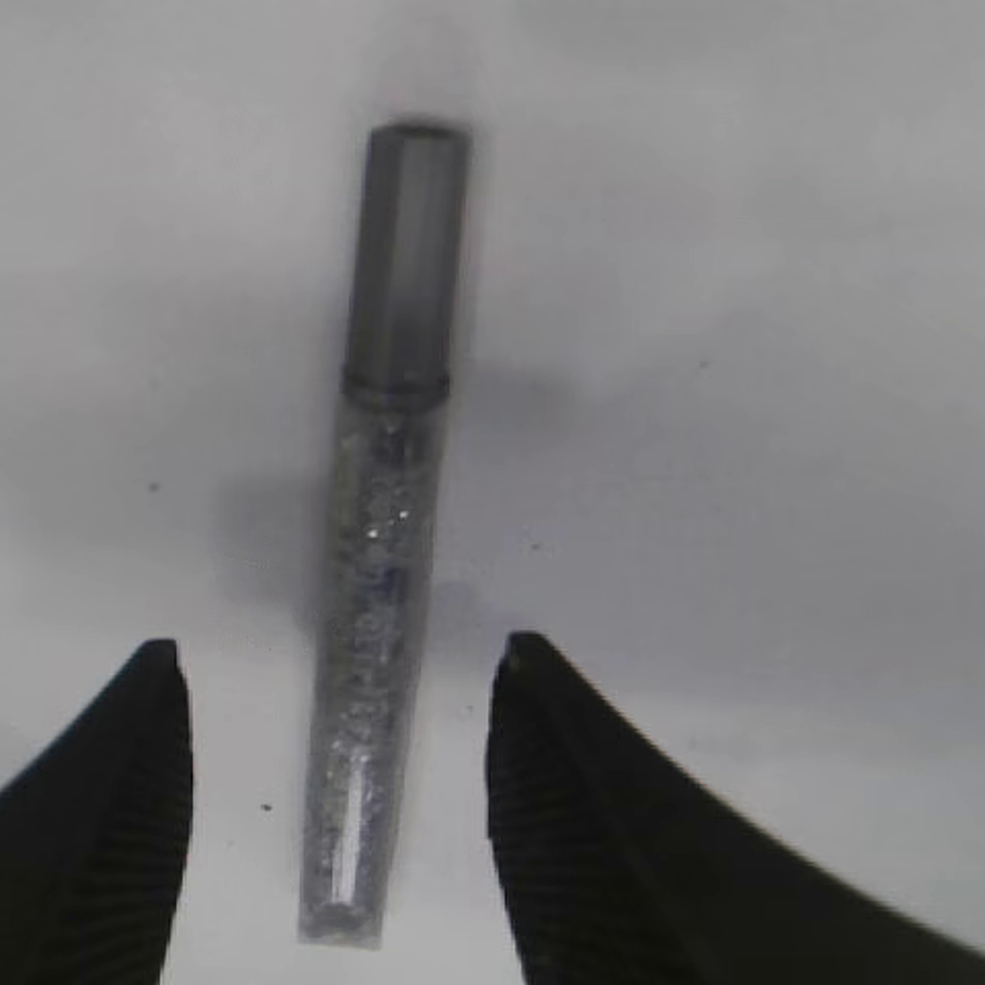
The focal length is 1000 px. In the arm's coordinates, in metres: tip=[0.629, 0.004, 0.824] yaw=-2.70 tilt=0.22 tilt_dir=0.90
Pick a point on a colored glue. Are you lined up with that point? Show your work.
Colored glue: pixel (380, 618)
Where the gripper would land: (355, 585)
Gap right in the picture ≈ 0.003 m
Gap up in the picture ≈ -0.005 m
Picture right, in the arm's axes = (cos(yaw), sin(yaw)) = (cos(-2.70), sin(-2.70)) = (-0.904, -0.427)
Picture up, in the arm's axes = (-sin(yaw), cos(yaw)) = (0.427, -0.904)
Move = gap right × picture right + gap up × picture up = 0.003 × (-0.904, -0.427) + (-0.005) × (0.427, -0.904) = (-0.005, 0.003) m
Target = tip + move = (0.629, 0.004) + (-0.005, 0.003) = (0.624, 0.007) m
Distance to move = √((-0.005)² + 0.003²) = 0.006 m
Lined up (within 0.02 m)? 0.006 < 0.02, so yes
